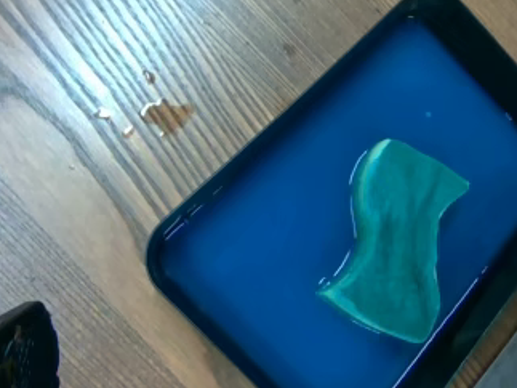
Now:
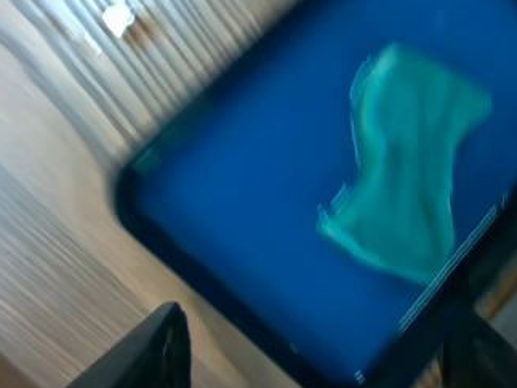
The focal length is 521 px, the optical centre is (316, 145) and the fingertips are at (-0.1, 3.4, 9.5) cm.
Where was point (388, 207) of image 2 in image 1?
[382, 275]
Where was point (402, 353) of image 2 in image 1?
out of view
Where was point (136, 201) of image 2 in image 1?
[163, 263]
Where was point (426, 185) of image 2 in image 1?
[415, 255]
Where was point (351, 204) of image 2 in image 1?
[350, 271]
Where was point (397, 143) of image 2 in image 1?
[389, 217]
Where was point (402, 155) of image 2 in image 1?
[393, 228]
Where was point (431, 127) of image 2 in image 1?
[418, 203]
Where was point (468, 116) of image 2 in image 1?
[450, 193]
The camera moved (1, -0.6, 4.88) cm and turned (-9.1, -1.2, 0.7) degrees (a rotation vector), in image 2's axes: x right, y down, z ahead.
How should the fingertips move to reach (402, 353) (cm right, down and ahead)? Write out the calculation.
Match in image 1: out of view, so can't triangulate
Depth ≈ 30.5 cm
Right of the camera = (x - centre x) · depth / focal length = (402 - 316) · 30.5 / 521 = 5.0 cm
Down from the camera = (y - centre y) · depth / focal length = (353 - 145) · 30.5 / 521 = 12.2 cm
From the fingertips = (right, down, depth) - fingertips = (5.0, 12.2, 30.5) - (-0.1, 3.4, 9.5) = (5.1, 8.8, 21.0) cm
Between the fingers? no
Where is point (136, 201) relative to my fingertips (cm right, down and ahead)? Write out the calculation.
Match in image 1: (163, 263)
Lens distortion: small
Corrected for the turn = (163, 263) rotated by (9.1, 1.2, -0.7) degrees = (179, 180)
Parallax in x = 179 - 136 = 43 px
Pixels from centre = 179 - 316 = -137 px
Depth = (focal length · move right - pixels from centre · move ahead) / parallax = (521 · 1 - (-137) · 4.88) / 43 = (521 - (-668.56)) / 43 = 1189.56 / 43 = 27.7 cm
Right of the camera = (x - centre x) · depth / focal length = (136 - 316) · 27.7 / 521 = -9.6 cm
Down from the camera = (y - centre y) · depth / focal length = (201 - 145) · 27.7 / 521 = 3.0 cm
From the fingertips = (right, down, depth) - fingertips = (-9.6, 3.0, 27.7) - (-0.1, 3.4, 9.5) = (-9.5, -0.4, 18.2) cm
Between the fingers? no
